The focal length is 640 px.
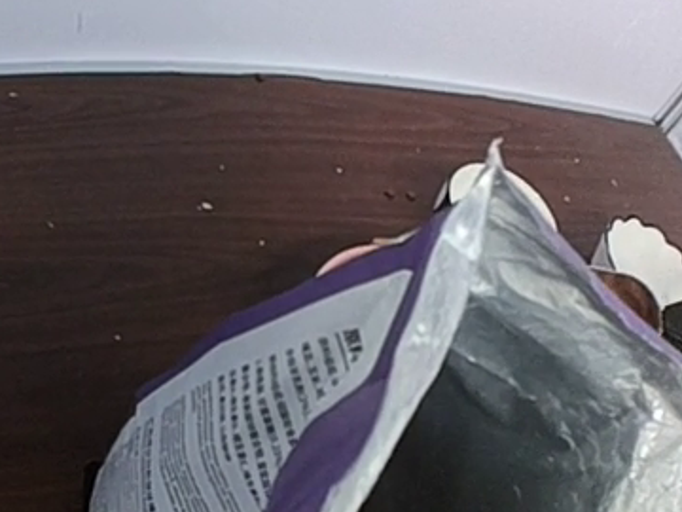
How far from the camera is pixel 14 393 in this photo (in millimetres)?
366

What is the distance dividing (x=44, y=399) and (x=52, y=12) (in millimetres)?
366

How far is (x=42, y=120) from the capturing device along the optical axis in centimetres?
50.9

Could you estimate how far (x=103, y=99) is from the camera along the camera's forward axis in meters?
0.546

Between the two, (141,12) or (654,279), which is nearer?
(141,12)

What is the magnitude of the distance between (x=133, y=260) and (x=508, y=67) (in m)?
0.540

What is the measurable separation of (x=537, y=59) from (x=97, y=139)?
0.547m

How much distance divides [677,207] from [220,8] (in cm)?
63.0

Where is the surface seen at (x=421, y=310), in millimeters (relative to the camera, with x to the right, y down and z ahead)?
(15, 10, 119)

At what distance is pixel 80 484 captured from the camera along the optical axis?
34.9 centimetres

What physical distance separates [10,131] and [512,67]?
1.928 feet

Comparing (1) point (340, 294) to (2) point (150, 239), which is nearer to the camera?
(1) point (340, 294)

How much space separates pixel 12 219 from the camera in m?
0.441

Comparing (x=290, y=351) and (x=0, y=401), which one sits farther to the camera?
(x=0, y=401)

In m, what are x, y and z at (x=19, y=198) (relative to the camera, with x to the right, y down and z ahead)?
(-0.250, -0.049, 0.454)

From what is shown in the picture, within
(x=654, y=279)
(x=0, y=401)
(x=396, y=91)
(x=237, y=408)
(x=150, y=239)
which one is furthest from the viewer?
(x=396, y=91)

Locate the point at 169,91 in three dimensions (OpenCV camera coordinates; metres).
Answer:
(-0.160, -0.158, 0.580)

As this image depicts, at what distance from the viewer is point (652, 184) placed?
0.798m

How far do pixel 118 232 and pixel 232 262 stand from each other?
9.1 centimetres

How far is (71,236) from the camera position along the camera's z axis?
450 millimetres

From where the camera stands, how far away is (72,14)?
535 millimetres

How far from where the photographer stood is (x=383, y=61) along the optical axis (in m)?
0.707

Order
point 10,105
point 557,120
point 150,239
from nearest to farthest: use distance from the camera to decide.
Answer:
1. point 150,239
2. point 10,105
3. point 557,120
